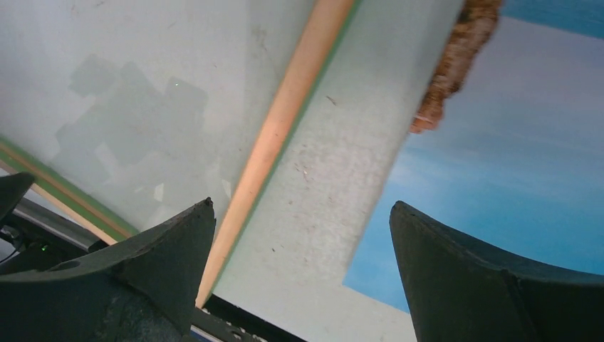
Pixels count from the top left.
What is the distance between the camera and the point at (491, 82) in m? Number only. 0.142
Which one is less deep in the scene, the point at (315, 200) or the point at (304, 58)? point at (304, 58)
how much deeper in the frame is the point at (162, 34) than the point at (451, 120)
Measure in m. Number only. 0.047
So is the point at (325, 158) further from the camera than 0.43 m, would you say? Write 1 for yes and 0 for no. 0
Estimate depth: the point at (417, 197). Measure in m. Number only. 0.182
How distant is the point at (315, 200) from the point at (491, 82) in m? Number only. 0.127
